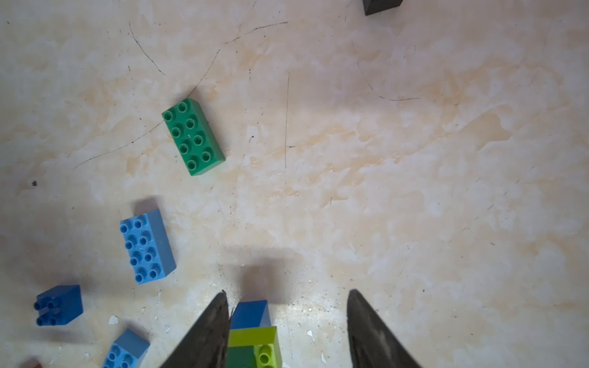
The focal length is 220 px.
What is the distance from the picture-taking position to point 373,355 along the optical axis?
0.071 m

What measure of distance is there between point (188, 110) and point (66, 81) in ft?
0.517

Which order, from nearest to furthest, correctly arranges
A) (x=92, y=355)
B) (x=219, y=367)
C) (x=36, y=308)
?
(x=219, y=367) → (x=36, y=308) → (x=92, y=355)

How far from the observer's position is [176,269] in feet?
0.788

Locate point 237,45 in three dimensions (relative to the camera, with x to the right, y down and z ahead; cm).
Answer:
(-5.8, -13.0, 21.7)

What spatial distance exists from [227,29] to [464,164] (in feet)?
0.851

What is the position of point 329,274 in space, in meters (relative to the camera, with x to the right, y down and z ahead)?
(0.035, 0.085, 0.230)

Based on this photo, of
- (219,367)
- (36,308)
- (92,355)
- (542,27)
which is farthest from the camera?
(92,355)

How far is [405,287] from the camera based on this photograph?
0.225m

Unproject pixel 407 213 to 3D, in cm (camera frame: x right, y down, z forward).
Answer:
(10.8, 2.6, 22.0)

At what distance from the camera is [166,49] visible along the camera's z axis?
0.222m

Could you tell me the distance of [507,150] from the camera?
209 millimetres

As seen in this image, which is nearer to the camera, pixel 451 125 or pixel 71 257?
pixel 451 125

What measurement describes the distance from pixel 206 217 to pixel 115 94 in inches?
6.19

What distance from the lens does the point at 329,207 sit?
0.224 meters

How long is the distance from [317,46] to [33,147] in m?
0.331

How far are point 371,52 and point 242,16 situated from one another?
130 millimetres

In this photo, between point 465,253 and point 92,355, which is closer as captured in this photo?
point 465,253

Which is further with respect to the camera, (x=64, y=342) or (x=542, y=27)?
(x=64, y=342)

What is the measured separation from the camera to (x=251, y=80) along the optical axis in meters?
0.219

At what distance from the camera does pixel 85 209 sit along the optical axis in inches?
9.55

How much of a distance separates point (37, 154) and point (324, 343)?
0.372 meters

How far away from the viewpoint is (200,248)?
237 millimetres
